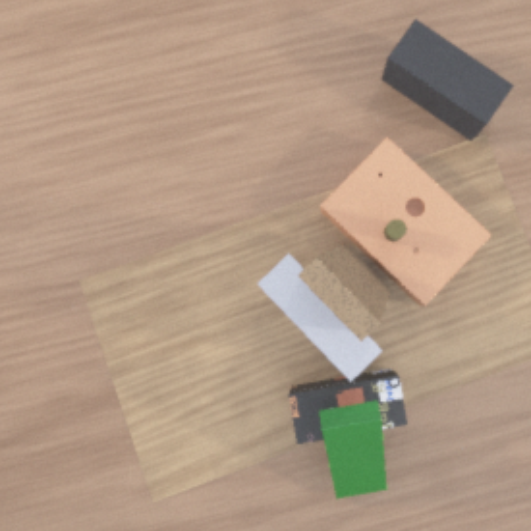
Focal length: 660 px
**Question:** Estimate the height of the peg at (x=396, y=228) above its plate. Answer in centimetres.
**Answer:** 2.9cm

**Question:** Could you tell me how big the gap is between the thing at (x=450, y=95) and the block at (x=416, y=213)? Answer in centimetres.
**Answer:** 5.3cm

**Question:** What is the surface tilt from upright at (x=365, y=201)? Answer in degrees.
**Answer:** 90°

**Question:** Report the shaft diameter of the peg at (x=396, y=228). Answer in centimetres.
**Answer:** 1.7cm

